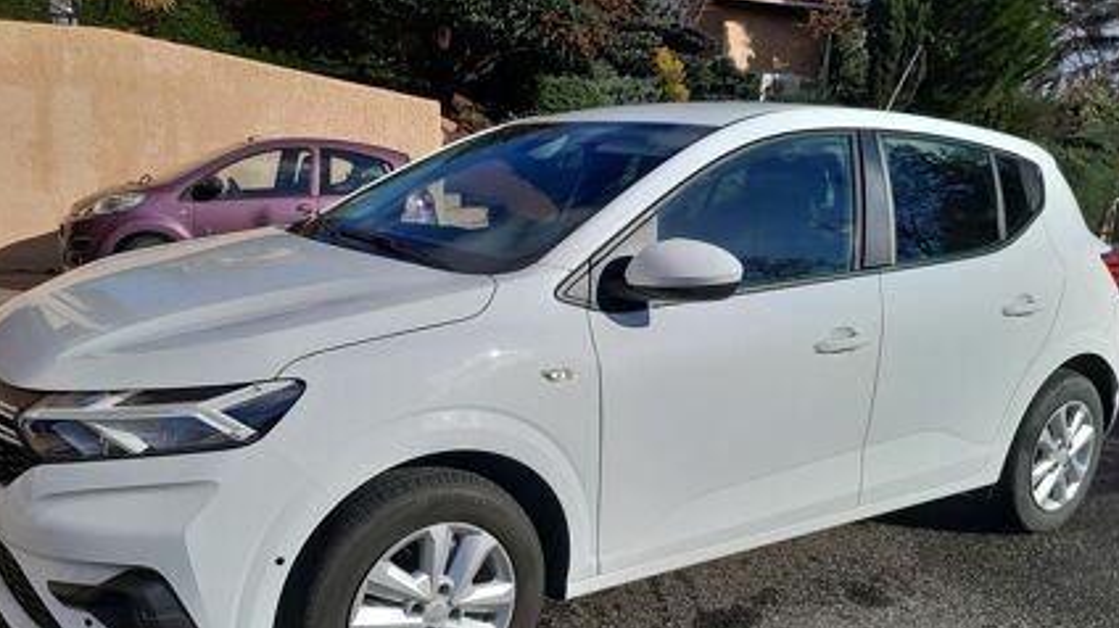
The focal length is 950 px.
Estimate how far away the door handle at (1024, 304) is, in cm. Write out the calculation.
Edges: (1002, 307), (1042, 303)
True size ≈ 12.8 cm
Apparent size = √((1042 − 1002)² + (307 − 303)²) = 40 px
Distance from the camera = focal length × true size ÷ apparent size = 950 × 12.8 ÷ 40 = 304.0 cm
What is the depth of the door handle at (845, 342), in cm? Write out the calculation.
Edges: (813, 346), (870, 338)
True size ≈ 15.8 cm
Apparent size = √((870 − 813)² + (346 − 338)²) = 58 px
Distance from the camera = focal length × true size ÷ apparent size = 950 × 15.8 ÷ 58 = 258.8 cm
